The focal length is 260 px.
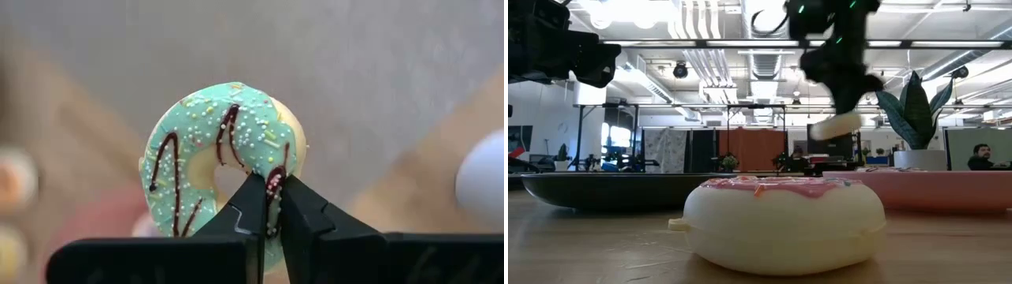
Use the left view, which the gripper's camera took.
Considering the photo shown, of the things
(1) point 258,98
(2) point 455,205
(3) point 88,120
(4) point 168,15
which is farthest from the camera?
(2) point 455,205

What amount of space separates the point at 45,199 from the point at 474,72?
396mm

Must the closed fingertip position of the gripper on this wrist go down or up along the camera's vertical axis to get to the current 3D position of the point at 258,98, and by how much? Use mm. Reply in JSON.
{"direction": "up", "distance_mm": 35}

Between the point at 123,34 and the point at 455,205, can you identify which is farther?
the point at 455,205

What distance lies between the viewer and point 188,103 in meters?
0.099

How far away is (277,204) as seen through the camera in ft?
0.295

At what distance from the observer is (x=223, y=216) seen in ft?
0.219

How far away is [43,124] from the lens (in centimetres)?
22.0

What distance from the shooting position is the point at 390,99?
0.216 m

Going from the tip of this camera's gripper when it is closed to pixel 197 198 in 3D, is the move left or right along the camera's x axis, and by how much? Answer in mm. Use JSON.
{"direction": "left", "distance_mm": 33}

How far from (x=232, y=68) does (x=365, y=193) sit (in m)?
0.168

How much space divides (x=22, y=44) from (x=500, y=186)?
415 mm

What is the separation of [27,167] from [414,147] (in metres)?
0.346

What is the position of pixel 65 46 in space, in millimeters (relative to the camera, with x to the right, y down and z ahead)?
(-149, -76, 204)

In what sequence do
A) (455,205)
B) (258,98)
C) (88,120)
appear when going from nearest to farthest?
(258,98)
(88,120)
(455,205)

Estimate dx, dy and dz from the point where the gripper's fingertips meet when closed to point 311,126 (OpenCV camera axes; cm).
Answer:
(4.4, -3.2, 11.7)

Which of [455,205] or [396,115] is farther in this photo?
[455,205]

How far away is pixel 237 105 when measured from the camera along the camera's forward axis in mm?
96

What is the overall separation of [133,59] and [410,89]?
0.232 meters

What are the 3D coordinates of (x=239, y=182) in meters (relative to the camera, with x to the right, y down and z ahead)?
(-0.010, 0.038, 0.240)

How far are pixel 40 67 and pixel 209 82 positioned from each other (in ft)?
0.457

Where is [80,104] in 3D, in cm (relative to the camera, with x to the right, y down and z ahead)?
(-14.4, -3.1, 21.6)

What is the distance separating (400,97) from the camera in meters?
0.216

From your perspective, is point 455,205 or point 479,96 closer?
point 479,96

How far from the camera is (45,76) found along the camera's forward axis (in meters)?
0.210

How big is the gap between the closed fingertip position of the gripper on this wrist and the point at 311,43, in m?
0.140

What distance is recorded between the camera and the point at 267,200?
8.7 centimetres
